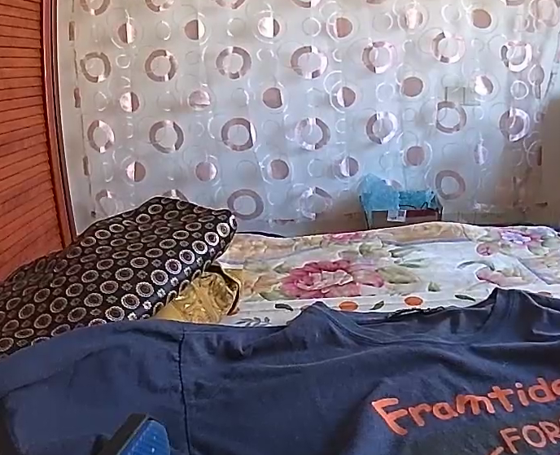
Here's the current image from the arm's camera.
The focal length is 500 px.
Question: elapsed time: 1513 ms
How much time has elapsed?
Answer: 1513 ms

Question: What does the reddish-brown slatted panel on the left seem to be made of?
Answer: Wood

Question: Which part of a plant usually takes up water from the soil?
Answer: The roots

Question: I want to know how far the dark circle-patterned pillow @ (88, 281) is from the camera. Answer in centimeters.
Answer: 40.6

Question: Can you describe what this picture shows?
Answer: A dark blue T-shirt with orange lettering is spread out on a bed with a floral cover, beside a dark pillow with a circle pattern, with a pale circle-patterned curtain behind.

